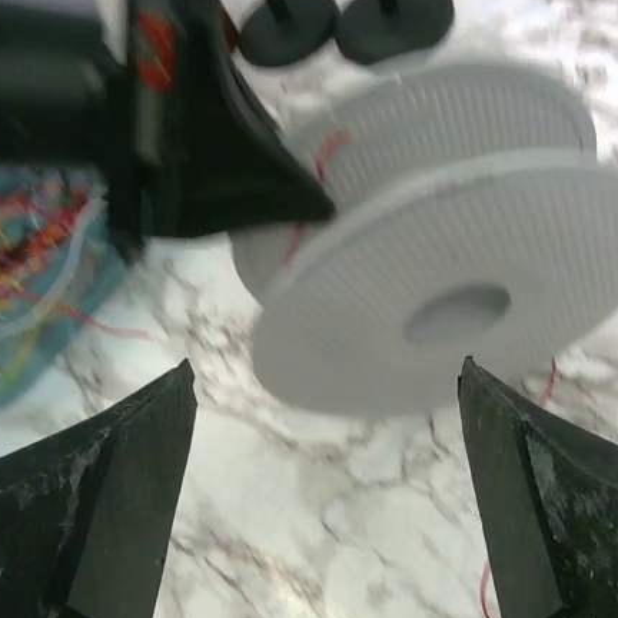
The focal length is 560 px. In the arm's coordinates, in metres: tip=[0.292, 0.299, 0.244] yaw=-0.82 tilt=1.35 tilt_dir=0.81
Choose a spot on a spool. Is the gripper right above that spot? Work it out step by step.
Spool: pixel (482, 239)
Going straight down, the gripper lands at: (441, 504)
Offset right in the picture ~ 0.046 m
Offset up in the picture ~ 0.072 m
Picture right, in the arm's axes = (cos(yaw), sin(yaw)) = (cos(-0.82), sin(-0.82)) = (0.682, -0.731)
Picture up, in the arm's axes = (-sin(yaw), cos(yaw)) = (0.731, 0.682)
Move = offset right * picture right + offset up * picture up = 0.046 * (0.682, -0.731) + 0.072 * (0.731, 0.682) = (0.084, 0.015) m
Target = tip + move = (0.292, 0.299) + (0.084, 0.015) = (0.376, 0.314) m
Length of the move = sqrt(0.084**2 + 0.015**2) = 0.085 m
Lined up (within 0.02 m)? 0.085 >= 0.02, so no
